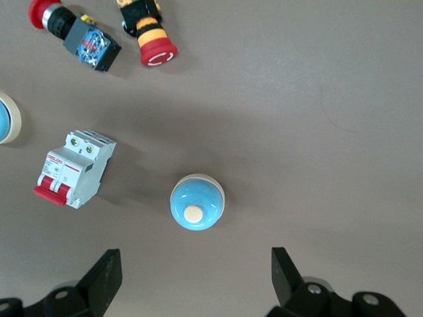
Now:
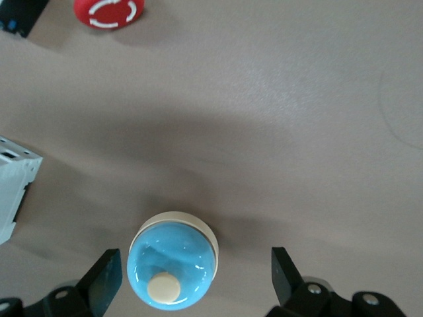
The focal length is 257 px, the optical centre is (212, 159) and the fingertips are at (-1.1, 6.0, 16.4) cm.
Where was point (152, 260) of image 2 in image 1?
[185, 199]
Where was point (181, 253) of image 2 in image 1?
[202, 196]
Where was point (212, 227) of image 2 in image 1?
[220, 183]
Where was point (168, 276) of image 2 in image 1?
[195, 206]
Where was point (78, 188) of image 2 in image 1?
[137, 160]
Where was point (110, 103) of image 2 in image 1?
[157, 107]
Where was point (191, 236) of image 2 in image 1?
[208, 187]
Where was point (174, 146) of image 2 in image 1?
[195, 133]
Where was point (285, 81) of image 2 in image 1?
[262, 91]
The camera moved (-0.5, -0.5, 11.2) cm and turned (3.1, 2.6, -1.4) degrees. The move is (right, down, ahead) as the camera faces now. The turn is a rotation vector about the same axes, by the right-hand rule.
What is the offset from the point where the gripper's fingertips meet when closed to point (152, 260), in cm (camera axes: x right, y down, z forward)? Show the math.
In image 1: (185, 199)
Lens distortion: small
With the camera's turn undone = (185, 199) rotated by (-3.1, -2.6, 1.4) degrees = (172, 213)
Disparity in y = 213 - 260 = -47 px
Pixels from centre = 213 - 159 = 54 px
Depth = (focal length * move down - pixels from centre * move ahead) / disparity = (257 * (-0.5) - 54 * 11.2) / (-47) = (-128.5 - 604.8) / (-47) = -733.3 / (-47) = 15.6 cm
Right of the camera = (x - centre x) * depth / focal length = (152 - 212) * 15.6 / 257 = -3.6 cm
Down from the camera = (y - centre y) * depth / focal length = (260 - 159) * 15.6 / 257 = 6.1 cm
Offset = (right, down, depth) - fingertips = (-3.6, 6.1, 15.6) - (-1.1, 6.0, 16.4) = (-2.5, 0.1, -0.8) cm
Between the fingers? maybe
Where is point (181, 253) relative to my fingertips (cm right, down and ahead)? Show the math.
In image 1: (202, 196)
Lens distortion: small
With the camera's turn undone = (202, 196) rotated by (-3.1, -2.6, 1.4) degrees = (189, 210)
Disparity in y = 210 - 253 = -43 px
Pixels from centre = 210 - 159 = 51 px
Depth = (focal length * move down - pixels from centre * move ahead) / disparity = (257 * (-0.5) - 51 * 11.2) / (-43) = (-128.5 - 571.2) / (-43) = -699.7 / (-43) = 16.3 cm
Right of the camera = (x - centre x) * depth / focal length = (181 - 212) * 16.3 / 257 = -2.0 cm
Down from the camera = (y - centre y) * depth / focal length = (253 - 159) * 16.3 / 257 = 6.0 cm
Offset = (right, down, depth) - fingertips = (-2.0, 6.0, 16.3) - (-1.1, 6.0, 16.4) = (-0.9, 0.0, -0.1) cm
Between the fingers? yes
